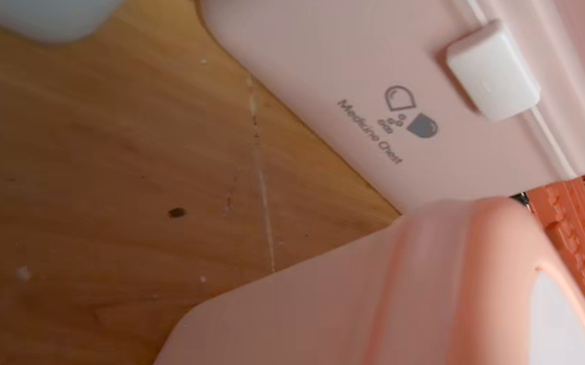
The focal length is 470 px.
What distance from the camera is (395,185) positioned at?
323 millimetres

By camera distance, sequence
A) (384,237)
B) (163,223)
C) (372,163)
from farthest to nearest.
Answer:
(372,163) → (163,223) → (384,237)

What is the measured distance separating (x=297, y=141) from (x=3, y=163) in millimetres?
145

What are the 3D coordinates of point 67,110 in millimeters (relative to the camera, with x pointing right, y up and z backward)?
(-83, 24, -220)

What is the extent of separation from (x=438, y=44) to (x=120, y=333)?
0.18m

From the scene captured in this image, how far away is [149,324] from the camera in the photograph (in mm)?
207

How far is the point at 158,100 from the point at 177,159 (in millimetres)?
26

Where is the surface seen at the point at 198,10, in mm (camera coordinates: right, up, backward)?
(-44, 81, -283)

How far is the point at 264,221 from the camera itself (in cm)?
26.4

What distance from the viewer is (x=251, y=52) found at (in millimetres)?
277

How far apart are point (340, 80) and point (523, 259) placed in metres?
0.17

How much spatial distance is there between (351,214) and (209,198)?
102mm

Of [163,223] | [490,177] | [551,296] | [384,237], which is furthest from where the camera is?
[490,177]

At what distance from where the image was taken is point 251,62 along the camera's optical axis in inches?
11.10

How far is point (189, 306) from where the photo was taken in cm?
22.0

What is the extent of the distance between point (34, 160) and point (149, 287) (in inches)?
2.29

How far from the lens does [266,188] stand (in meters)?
0.27

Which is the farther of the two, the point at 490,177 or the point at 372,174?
the point at 372,174

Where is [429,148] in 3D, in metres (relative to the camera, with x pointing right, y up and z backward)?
(0.085, 0.020, -0.286)

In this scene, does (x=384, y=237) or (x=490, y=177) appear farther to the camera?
(x=490, y=177)

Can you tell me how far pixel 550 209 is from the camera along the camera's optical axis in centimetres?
45.2

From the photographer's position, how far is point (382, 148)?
299 millimetres

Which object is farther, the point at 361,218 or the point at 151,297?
the point at 361,218
